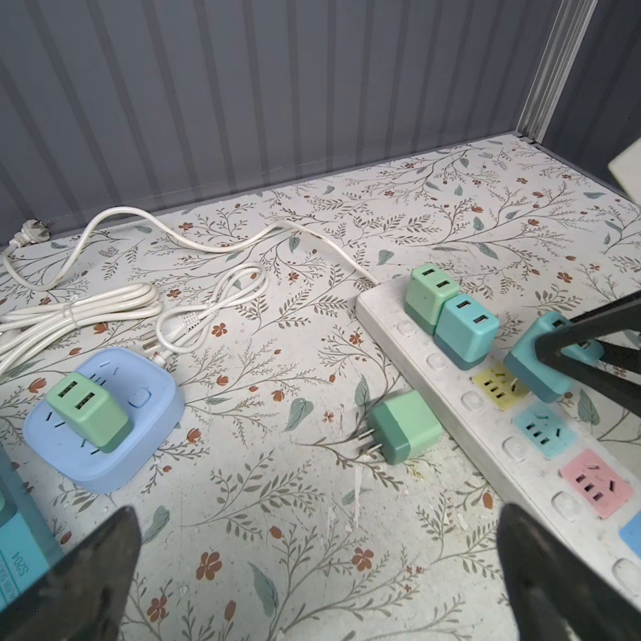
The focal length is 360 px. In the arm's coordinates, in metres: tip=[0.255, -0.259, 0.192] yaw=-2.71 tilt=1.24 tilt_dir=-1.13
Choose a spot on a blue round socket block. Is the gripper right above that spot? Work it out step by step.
Blue round socket block: at (137, 443)
Spot straight below the gripper: (318, 624)
Offset right in the picture ~ -0.136 m
Offset up in the picture ~ 0.100 m
Picture right, in the arm's axes = (cos(yaw), sin(yaw)) = (cos(-2.71), sin(-2.71)) = (-0.908, -0.418)
Picture up, in the arm's axes = (-sin(yaw), cos(yaw)) = (0.418, -0.908)
Move = offset right * picture right + offset up * picture up = -0.136 * (-0.908, -0.418) + 0.100 * (0.418, -0.908) = (0.165, -0.034) m
New position = tip + move = (0.255, -0.259) + (0.165, -0.034) = (0.420, -0.293) m
Distance to move = sqrt(0.165**2 + (-0.034)**2) = 0.168 m
Lined up (within 0.02 m)? 0.168 >= 0.02, so no
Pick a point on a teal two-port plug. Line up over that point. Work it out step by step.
Teal two-port plug: at (536, 369)
Spot straight below the gripper: (318, 624)
Offset right in the picture ~ 0.152 m
Offset up in the picture ~ 0.120 m
Picture right, in the arm's axes = (cos(yaw), sin(yaw)) = (cos(-2.71), sin(-2.71)) = (-0.908, -0.418)
Picture up, in the arm's axes = (-sin(yaw), cos(yaw)) = (0.418, -0.908)
Move = offset right * picture right + offset up * picture up = 0.152 * (-0.908, -0.418) + 0.120 * (0.418, -0.908) = (-0.088, -0.172) m
New position = tip + move = (0.255, -0.259) + (-0.088, -0.172) = (0.167, -0.431) m
Distance to move = sqrt((-0.088)**2 + (-0.172)**2) = 0.193 m
Lined up already (within 0.02 m)? 0.193 >= 0.02, so no
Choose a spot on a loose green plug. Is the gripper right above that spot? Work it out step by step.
Loose green plug: at (406, 427)
Spot straight below the gripper: (318, 624)
Offset right in the picture ~ 0.070 m
Offset up in the picture ~ 0.109 m
Picture right, in the arm's axes = (cos(yaw), sin(yaw)) = (cos(-2.71), sin(-2.71)) = (-0.908, -0.418)
Picture up, in the arm's axes = (-sin(yaw), cos(yaw)) = (0.418, -0.908)
Move = offset right * picture right + offset up * picture up = 0.070 * (-0.908, -0.418) + 0.109 * (0.418, -0.908) = (-0.018, -0.128) m
New position = tip + move = (0.255, -0.259) + (-0.018, -0.128) = (0.237, -0.387) m
Distance to move = sqrt((-0.018)**2 + (-0.128)**2) = 0.129 m
Lined up (within 0.02 m)? 0.129 >= 0.02, so no
